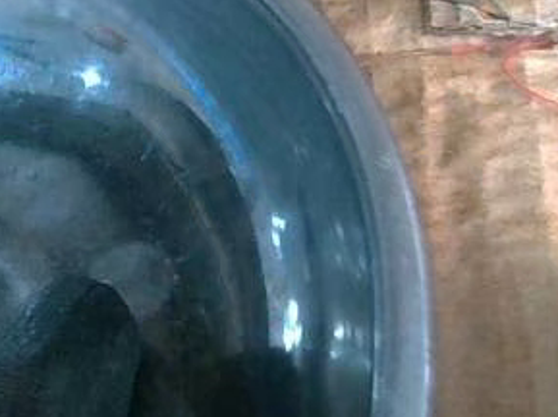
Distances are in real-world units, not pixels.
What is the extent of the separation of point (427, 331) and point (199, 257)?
38mm

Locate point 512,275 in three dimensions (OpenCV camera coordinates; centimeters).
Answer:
(3.2, 0.9, 10.6)

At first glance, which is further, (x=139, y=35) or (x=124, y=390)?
(x=139, y=35)

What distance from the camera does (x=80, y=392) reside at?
77 millimetres

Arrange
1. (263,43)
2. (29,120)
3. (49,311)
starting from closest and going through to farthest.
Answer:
(49,311) → (263,43) → (29,120)

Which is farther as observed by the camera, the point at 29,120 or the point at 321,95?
the point at 29,120

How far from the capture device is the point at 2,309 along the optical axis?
4.56 inches

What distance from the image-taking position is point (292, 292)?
9.8 cm

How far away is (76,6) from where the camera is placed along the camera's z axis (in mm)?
127

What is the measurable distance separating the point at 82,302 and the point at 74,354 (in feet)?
0.035

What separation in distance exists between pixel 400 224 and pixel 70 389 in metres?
0.040

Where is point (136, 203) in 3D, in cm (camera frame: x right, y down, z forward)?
(-2.2, -0.1, 12.1)

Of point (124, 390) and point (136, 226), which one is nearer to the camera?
point (124, 390)

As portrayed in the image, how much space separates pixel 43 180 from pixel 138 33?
28mm

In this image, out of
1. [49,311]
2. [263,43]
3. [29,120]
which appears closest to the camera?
[49,311]

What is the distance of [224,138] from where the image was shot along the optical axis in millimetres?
114

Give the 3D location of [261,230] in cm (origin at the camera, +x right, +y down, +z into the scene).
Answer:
(-0.2, 0.3, 10.4)

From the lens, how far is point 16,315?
115mm

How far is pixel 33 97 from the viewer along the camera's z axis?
0.429ft

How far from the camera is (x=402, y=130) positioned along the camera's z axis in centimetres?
12.0

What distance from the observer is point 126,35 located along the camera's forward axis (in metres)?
0.123

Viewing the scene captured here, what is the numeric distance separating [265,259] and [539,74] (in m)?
0.056

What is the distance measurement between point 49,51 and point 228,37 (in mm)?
36
